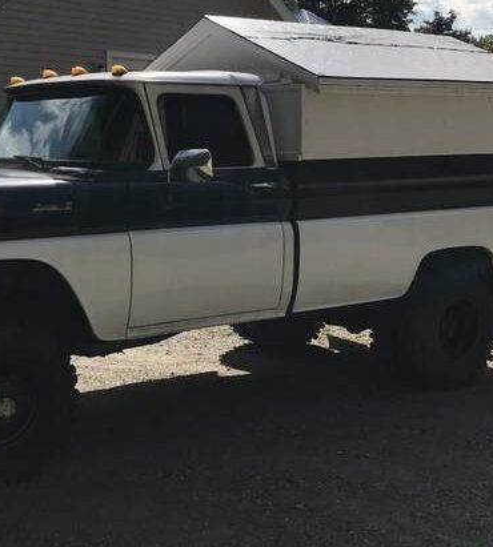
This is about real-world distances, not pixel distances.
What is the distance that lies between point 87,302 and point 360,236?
6.26ft

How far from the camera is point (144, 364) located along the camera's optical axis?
7.60 m

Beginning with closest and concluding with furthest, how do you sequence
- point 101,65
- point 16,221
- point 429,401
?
point 16,221
point 429,401
point 101,65

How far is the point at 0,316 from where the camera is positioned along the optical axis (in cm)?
463

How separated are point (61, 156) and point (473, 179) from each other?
2.91 meters

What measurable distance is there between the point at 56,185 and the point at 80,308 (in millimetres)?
649

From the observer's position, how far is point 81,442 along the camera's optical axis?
18.1ft

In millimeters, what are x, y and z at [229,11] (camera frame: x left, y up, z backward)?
(292, 4591, -16328)

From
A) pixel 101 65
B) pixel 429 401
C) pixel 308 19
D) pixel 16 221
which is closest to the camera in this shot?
pixel 16 221

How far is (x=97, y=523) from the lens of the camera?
4.33 metres

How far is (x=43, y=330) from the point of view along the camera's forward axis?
4.75 metres

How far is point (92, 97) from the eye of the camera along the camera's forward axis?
525 centimetres

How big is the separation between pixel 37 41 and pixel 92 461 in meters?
9.91

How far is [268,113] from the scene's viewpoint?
5657 millimetres

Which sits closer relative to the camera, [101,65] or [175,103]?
[175,103]

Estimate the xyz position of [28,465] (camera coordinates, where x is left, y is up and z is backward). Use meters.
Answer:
(1.10, -0.97, -4.71)

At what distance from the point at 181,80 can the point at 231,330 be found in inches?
160

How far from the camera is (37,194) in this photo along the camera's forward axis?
456cm

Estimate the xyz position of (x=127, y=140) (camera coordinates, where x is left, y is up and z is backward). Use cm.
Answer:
(66, 73, -512)

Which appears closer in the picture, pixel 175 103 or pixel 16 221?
pixel 16 221

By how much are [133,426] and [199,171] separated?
1.78 meters

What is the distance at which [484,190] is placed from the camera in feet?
21.7
